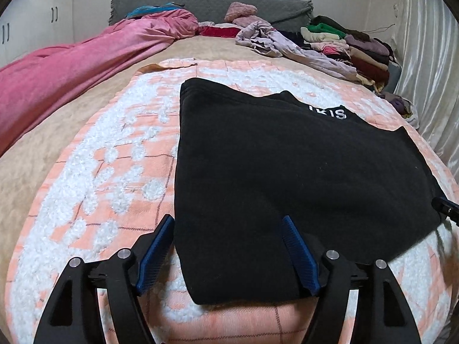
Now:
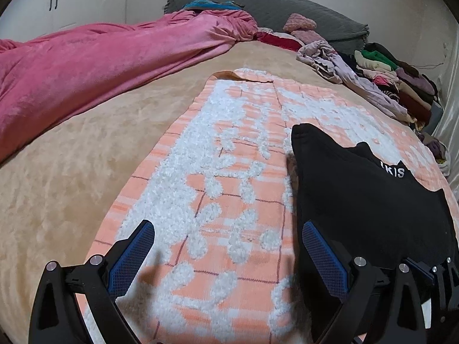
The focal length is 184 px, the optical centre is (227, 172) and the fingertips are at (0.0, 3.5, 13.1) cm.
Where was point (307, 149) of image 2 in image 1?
[188, 100]
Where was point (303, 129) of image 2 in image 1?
[187, 84]
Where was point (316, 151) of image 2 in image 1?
[200, 99]
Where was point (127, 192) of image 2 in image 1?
[51, 175]
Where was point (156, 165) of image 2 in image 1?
[72, 150]
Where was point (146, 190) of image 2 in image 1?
[63, 170]
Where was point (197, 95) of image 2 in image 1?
[120, 91]
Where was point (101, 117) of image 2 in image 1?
[43, 128]
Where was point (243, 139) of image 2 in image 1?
[145, 112]
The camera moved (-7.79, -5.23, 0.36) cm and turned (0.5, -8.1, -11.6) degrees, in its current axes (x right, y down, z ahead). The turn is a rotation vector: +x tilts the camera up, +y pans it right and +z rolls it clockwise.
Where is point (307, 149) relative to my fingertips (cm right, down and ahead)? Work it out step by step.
Match in image 1: (188, 100)
Lens distortion: too large to triangulate
Estimated depth ≈ 17.6 cm
Right of the camera ≈ 8.2 cm
Down from the camera ≈ -2.4 cm
From the fingertips = (right, down, depth) − fingertips = (8.2, -2.4, 17.6) − (0.0, 3.5, 13.1) = (8.2, -5.9, 4.5) cm
Would the fingertips close on that exact spot? no
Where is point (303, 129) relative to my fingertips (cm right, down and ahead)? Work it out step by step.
Match in image 1: (187, 84)
Lens distortion: too large to triangulate
Estimated depth ≈ 18.2 cm
Right of the camera ≈ 8.1 cm
Down from the camera ≈ -4.6 cm
From the fingertips = (right, down, depth) − fingertips = (8.1, -4.6, 18.2) − (0.0, 3.5, 13.1) = (8.1, -8.1, 5.1) cm
Would the fingertips close on that exact spot? no
